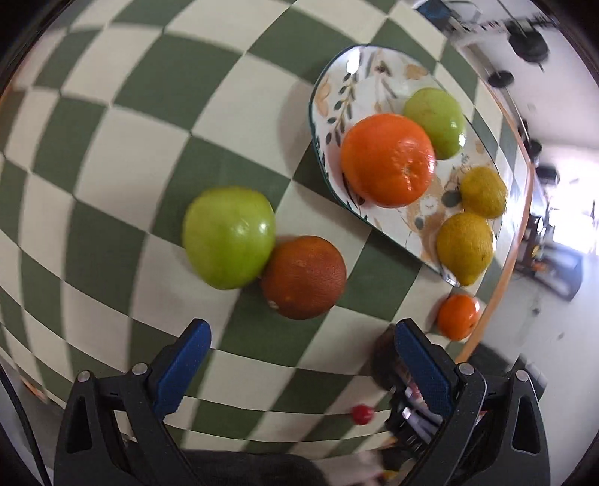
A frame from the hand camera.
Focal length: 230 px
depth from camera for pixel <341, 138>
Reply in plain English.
0.137 m, roughly.
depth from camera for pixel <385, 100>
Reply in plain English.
0.140 m, roughly.
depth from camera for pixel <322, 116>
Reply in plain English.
0.125 m, roughly.
